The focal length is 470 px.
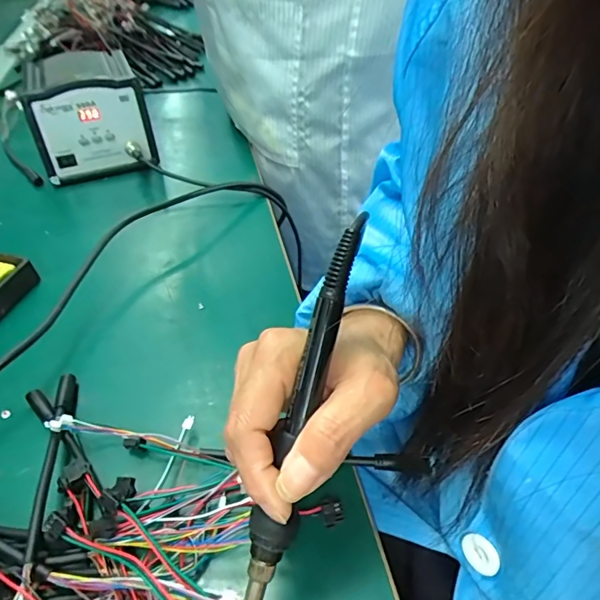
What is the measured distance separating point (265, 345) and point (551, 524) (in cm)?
13.2

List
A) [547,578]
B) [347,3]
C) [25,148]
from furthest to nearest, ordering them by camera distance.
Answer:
[25,148] → [347,3] → [547,578]

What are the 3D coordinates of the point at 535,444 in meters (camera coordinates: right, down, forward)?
(0.089, 0.055, 0.179)

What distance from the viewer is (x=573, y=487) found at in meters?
0.169

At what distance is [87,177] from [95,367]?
313mm

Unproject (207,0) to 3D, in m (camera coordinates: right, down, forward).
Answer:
(-0.110, -0.354, 0.559)

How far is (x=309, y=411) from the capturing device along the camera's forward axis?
209 mm

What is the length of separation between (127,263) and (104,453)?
0.617 feet

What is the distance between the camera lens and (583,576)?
18.1cm

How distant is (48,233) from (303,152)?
0.297 m

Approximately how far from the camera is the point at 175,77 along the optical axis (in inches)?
34.10

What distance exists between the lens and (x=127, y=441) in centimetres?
30.5

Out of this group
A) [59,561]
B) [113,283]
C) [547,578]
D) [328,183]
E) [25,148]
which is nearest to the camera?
[547,578]

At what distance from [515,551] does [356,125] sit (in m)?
0.459

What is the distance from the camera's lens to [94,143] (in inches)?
22.40

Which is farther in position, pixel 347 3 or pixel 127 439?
pixel 347 3

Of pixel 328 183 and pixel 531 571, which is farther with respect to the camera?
pixel 328 183

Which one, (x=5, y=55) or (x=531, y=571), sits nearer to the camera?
(x=531, y=571)

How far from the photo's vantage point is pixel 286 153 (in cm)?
57.1

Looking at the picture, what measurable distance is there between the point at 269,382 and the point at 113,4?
1.008 metres

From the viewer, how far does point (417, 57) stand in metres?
0.253

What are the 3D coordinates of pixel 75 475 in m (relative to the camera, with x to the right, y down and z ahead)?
(-0.129, 0.100, 0.271)

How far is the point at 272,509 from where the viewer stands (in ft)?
0.643
